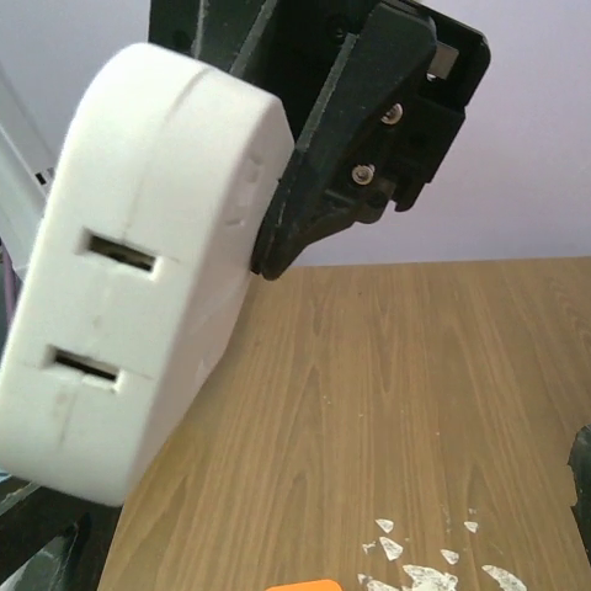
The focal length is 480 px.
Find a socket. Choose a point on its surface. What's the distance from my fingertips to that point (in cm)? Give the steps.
Where the fingertips would meet: pixel (345, 463), depth ≈ 9.6 cm
Socket: pixel (137, 282), depth ≈ 4.8 cm
Ahead = object depth - fingertip depth = 4.8 - 9.6 = -4.8 cm
Right of the fingertips ≈ -2.1 cm
Down from the fingertips ≈ -3.4 cm
Distance = sqrt(ahead^2 + right^2 + down^2) = sqrt((-4.8)^2 + (-2.1)^2 + (-3.4)^2) = 6.2 cm
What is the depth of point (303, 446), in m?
0.39
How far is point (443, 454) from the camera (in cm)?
37.9
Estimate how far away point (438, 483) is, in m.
0.36
